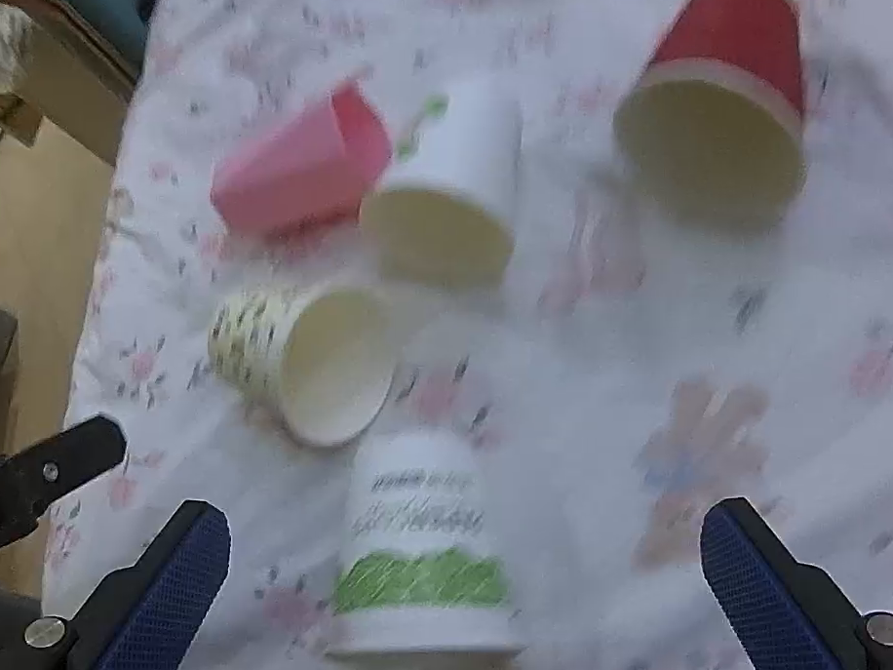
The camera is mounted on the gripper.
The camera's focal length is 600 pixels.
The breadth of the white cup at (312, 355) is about 3.4 inches.
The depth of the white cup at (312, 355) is 9.9 inches.
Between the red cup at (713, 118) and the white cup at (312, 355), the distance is 7.6 inches.
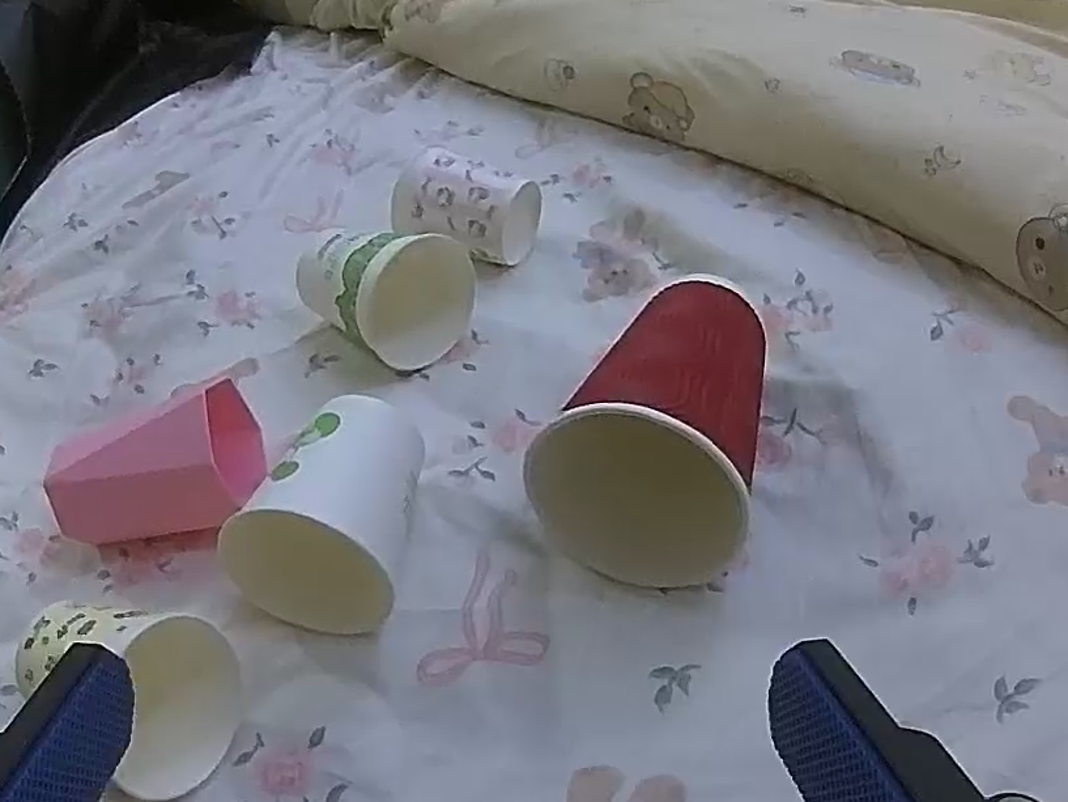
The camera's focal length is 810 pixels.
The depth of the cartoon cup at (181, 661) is 10.8 inches.
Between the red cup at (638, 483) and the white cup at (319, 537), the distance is 4.5 inches.
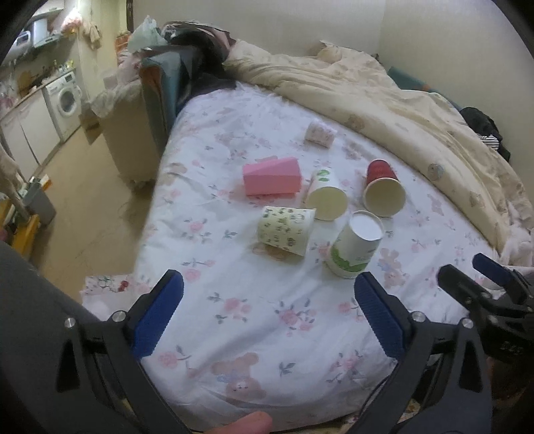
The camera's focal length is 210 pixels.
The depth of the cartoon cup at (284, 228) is 10.2 inches.
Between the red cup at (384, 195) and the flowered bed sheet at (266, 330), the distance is 12.0 inches.
